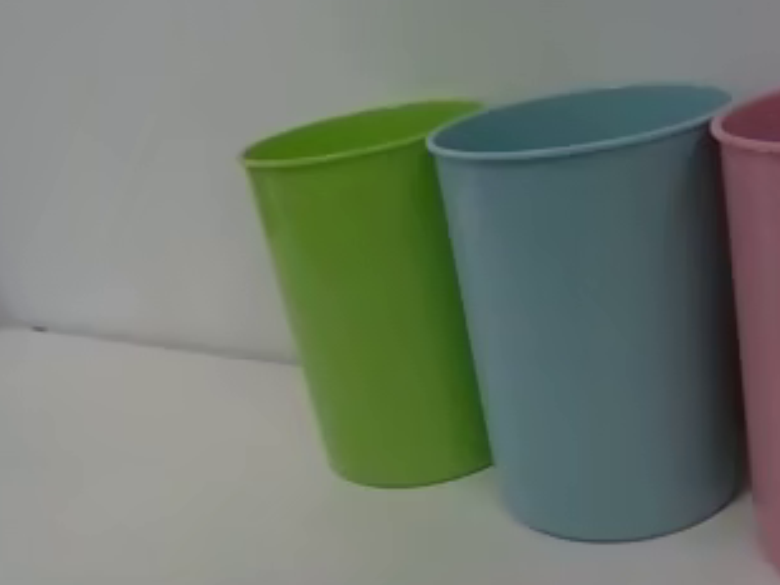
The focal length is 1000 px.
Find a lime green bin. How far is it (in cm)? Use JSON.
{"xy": [358, 234], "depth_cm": 57.8}
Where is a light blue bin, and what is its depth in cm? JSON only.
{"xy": [593, 274], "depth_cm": 48.4}
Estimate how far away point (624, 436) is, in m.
0.52
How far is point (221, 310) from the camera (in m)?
0.93
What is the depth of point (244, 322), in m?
0.92
